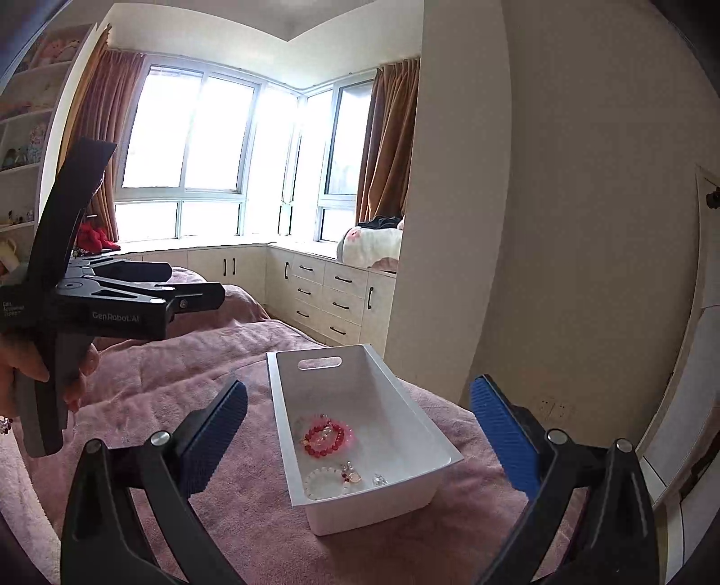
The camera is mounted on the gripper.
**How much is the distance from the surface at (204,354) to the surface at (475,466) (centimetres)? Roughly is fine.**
58

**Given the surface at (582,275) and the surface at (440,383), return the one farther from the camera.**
surface at (440,383)

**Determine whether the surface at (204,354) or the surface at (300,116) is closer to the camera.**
surface at (204,354)

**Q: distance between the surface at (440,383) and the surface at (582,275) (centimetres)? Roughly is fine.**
68

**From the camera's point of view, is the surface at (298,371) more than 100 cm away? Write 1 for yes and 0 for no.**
0

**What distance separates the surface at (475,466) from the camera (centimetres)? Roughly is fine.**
33

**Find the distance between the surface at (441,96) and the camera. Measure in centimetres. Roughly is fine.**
81

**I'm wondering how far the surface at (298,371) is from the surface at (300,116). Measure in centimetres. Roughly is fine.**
313

